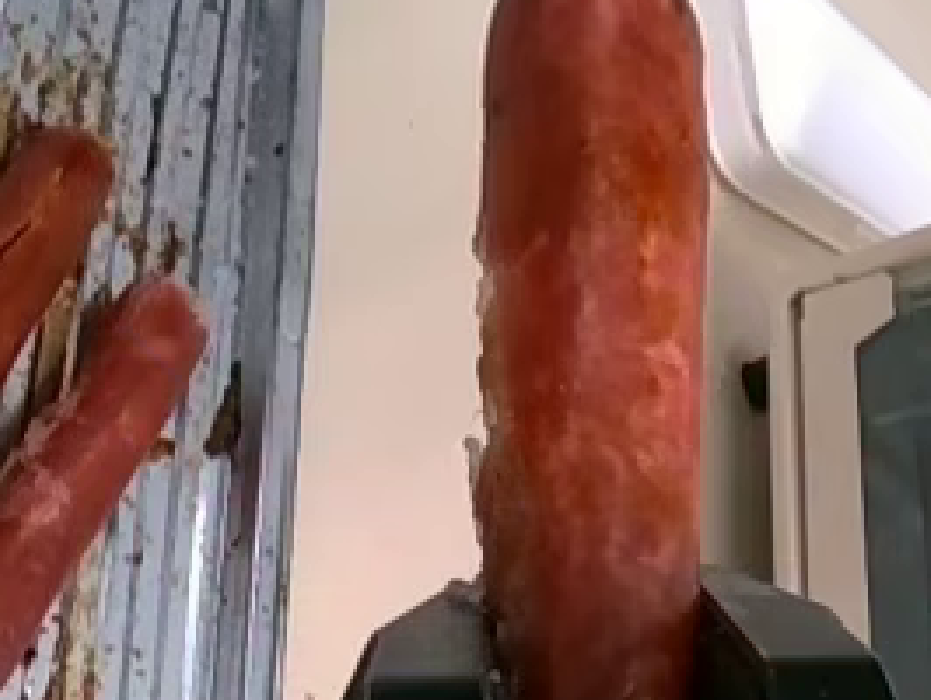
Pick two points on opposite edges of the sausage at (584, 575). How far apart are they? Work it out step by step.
Physical size ≈ 1.4 cm
Opposite edges: (485, 577), (699, 574)
Size in pixels = √((699 − 485)² + (577 − 574)²) = 214 px
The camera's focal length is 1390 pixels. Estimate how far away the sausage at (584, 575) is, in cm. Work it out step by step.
Distance = focal length × physical size / size in pixels = 1390 × 1.4 / 214 = 9.1 cm
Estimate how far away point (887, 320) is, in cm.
42.1
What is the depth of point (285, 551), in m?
0.264
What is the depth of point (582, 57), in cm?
9.7
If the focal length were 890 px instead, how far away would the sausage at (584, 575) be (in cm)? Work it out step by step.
Distance = focal length × physical size / size in pixels = 890 × 1.4 / 214 = 5.8 cm
